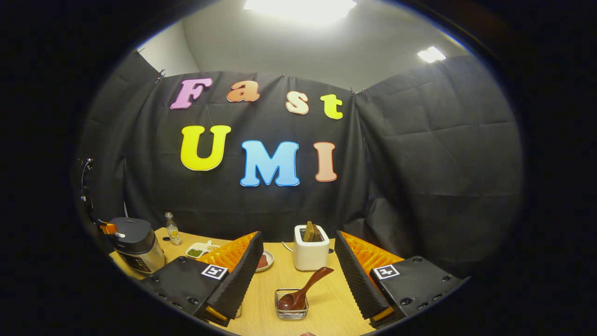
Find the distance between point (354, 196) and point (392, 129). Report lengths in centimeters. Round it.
Estimated: 64 cm.
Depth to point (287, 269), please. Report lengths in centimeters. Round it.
Maybe 49 cm.
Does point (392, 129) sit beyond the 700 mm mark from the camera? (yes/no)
Yes.
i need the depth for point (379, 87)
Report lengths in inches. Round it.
Around 45 in.
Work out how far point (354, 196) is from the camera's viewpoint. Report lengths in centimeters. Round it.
106 cm, roughly.
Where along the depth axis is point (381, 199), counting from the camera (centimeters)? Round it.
About 95 cm from the camera.
